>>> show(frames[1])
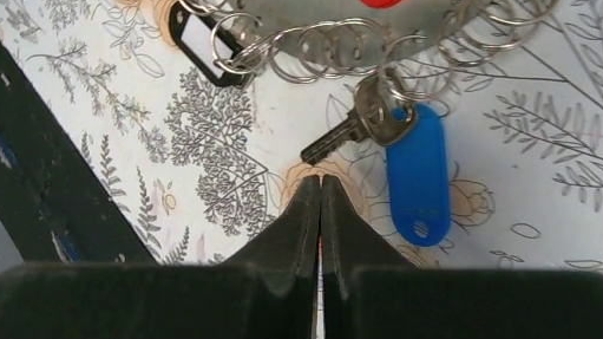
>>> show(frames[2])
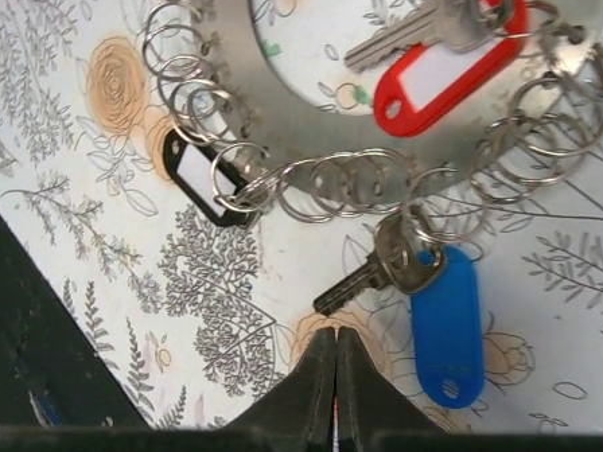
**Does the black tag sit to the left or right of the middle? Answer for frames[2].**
Left

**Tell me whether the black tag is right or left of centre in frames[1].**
Left

